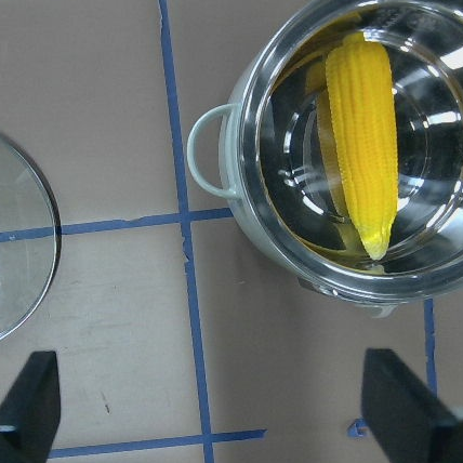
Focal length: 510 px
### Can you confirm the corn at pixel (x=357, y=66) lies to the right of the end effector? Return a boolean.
True

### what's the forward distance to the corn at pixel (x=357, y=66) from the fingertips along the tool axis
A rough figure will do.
29 centimeters.

